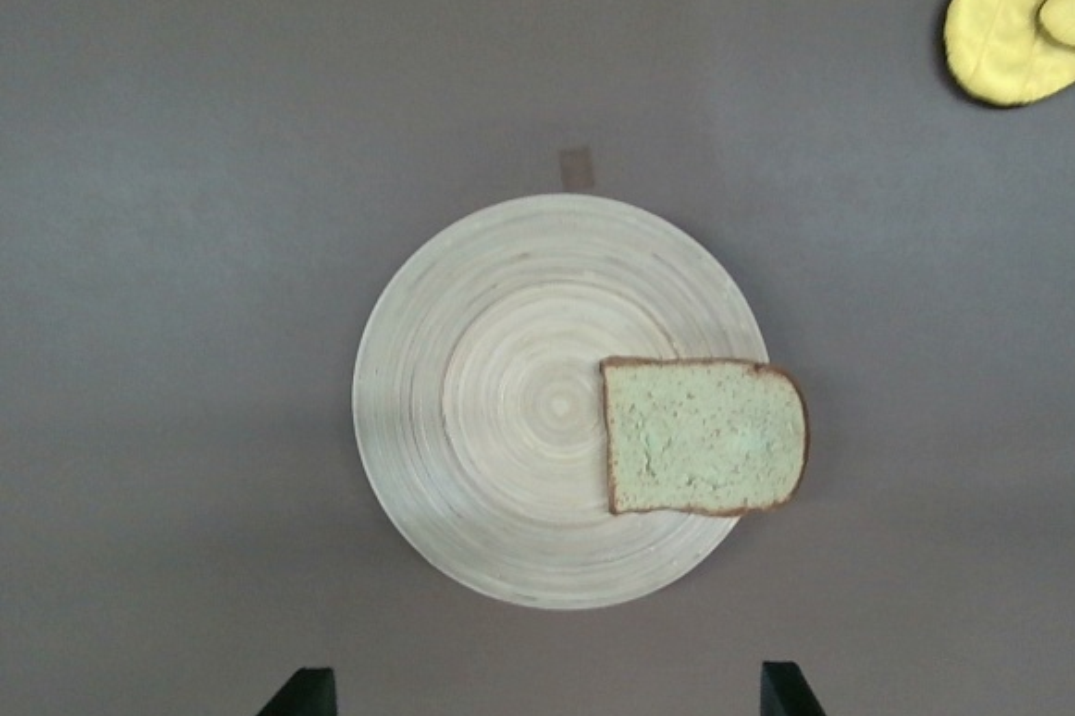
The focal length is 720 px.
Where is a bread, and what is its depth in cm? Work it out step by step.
Pixel: (705, 432)
Endpoints: (608, 435), (808, 439)
Size in the image = sqrt((808 - 608)^2 + (439 - 435)^2) = 200 px
Physical size ≈ 13.9 cm
Distance from the camera = focal length * physical size / size in the image = 720 * 13.9 / 200 = 50.0 cm
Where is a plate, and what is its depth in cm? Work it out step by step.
Pixel: (491, 330)
Endpoints: (514, 601), (593, 196)
Size in the image = sqrt((593 - 514)^2 + (601 - 196)^2) = 413 px
Physical size ≈ 30.1 cm
Distance from the camera = focal length * physical size / size in the image = 720 * 30.1 / 413 = 52.5 cm
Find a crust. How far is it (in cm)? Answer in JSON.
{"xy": [611, 361], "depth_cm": 52.2}
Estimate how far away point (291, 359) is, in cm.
54.7
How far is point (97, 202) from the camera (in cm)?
52.9
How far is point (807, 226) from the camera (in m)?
0.52
